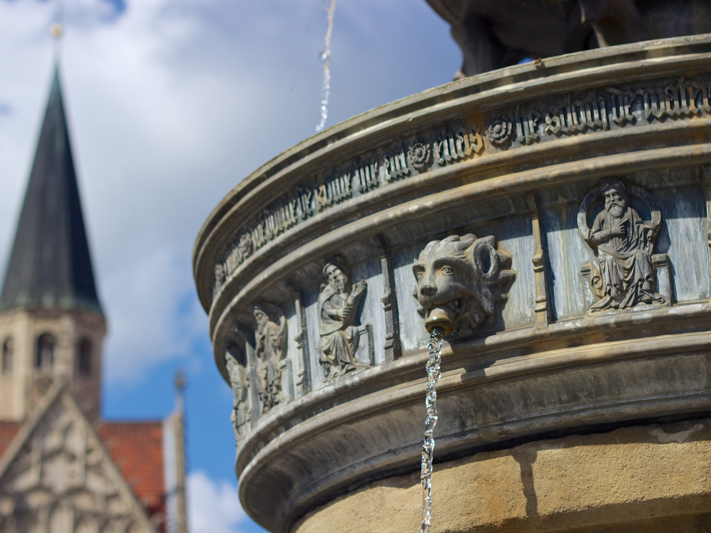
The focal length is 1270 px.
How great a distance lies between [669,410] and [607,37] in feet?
7.16

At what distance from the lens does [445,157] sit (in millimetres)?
5078

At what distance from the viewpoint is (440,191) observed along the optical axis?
16.6ft

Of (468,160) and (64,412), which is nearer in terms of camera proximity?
(468,160)

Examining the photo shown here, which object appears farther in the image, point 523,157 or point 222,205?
point 222,205

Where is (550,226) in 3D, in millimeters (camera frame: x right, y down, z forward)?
(757, -157, 4924)

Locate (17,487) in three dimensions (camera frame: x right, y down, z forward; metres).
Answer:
(-15.19, 9.94, 57.17)

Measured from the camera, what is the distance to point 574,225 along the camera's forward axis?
4888mm

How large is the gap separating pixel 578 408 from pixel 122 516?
55.9 meters

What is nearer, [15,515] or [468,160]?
[468,160]

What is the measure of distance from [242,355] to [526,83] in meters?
2.13

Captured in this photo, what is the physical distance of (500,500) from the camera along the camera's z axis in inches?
192

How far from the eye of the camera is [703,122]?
15.5 feet

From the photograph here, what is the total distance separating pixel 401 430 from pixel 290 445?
0.57m

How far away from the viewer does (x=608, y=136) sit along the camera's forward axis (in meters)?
4.78

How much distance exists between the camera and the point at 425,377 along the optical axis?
16.4ft

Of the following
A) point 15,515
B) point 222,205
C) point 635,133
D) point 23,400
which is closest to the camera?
point 635,133

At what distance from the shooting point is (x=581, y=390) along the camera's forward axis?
15.7 feet

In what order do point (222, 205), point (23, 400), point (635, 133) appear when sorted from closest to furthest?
1. point (635, 133)
2. point (222, 205)
3. point (23, 400)

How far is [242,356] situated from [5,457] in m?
54.5

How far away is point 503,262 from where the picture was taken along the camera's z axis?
4954 mm

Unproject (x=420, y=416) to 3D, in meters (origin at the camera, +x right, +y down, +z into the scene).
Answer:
(0.26, 0.60, 5.08)

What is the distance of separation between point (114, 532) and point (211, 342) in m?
53.7
